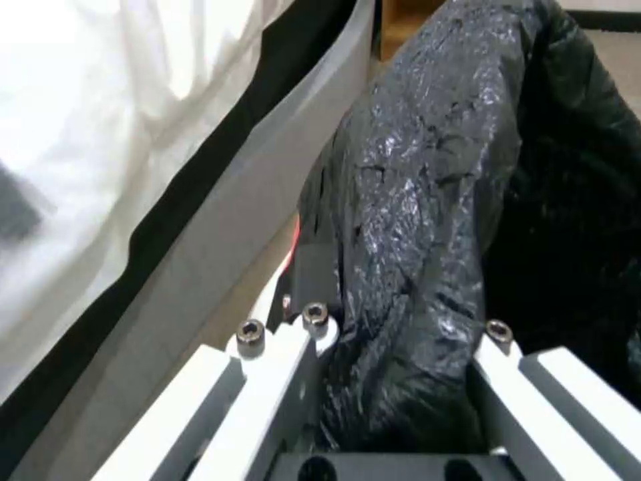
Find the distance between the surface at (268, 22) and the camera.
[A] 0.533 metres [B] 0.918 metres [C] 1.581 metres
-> A
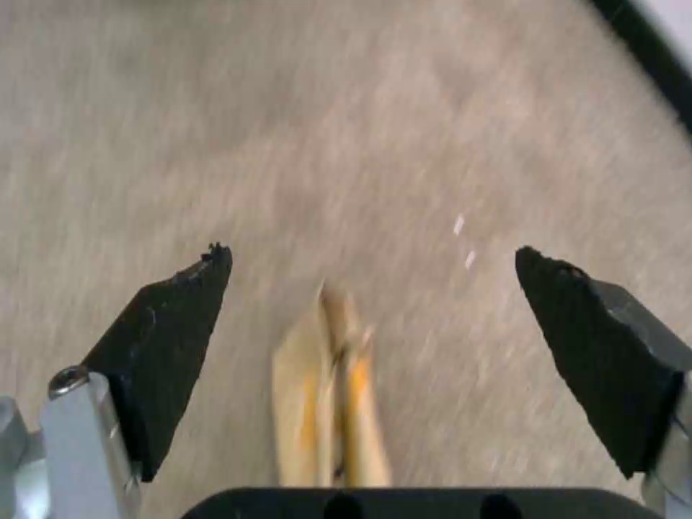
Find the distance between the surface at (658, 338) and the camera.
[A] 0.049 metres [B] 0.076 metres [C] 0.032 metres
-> B
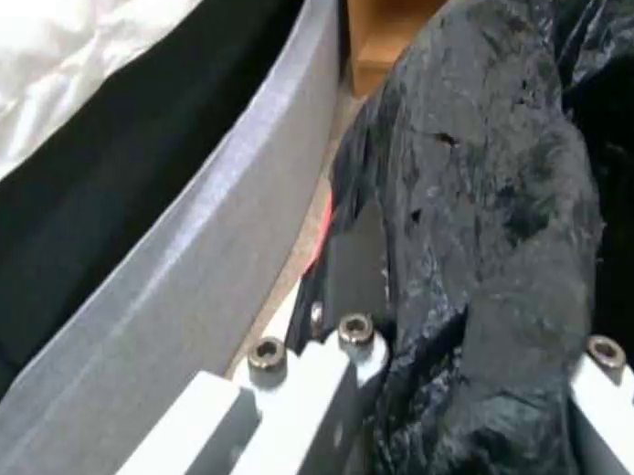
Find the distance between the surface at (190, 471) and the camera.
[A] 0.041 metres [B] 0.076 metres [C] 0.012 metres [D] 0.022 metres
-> B
